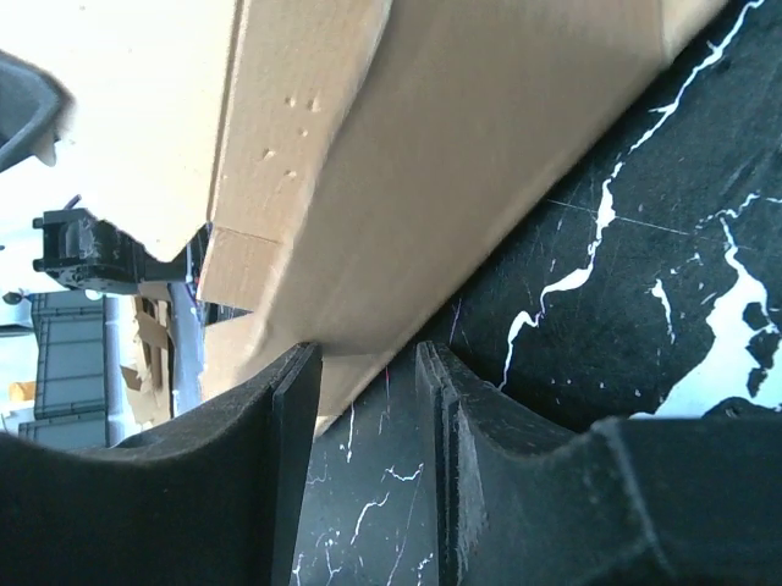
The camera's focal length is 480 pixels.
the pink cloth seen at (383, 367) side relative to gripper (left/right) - not found
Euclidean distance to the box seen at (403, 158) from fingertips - 0.068 m
